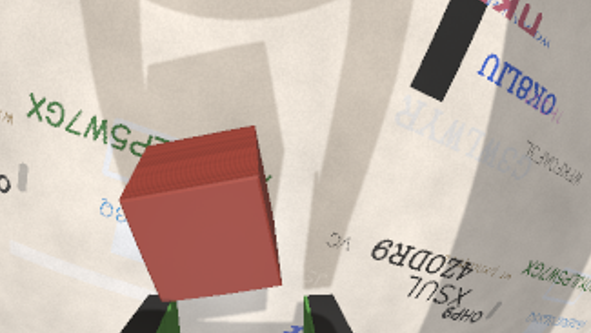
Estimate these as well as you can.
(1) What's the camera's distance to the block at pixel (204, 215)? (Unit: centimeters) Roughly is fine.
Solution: 9 centimeters
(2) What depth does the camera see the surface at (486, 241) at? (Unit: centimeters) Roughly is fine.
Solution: 15 centimeters
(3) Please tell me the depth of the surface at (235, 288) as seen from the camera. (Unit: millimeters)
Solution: 105 millimeters
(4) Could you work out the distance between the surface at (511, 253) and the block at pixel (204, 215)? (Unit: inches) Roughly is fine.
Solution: 5 inches
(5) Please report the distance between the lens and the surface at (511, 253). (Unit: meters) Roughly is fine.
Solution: 0.16 meters
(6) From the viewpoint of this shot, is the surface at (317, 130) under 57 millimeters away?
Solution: Nope
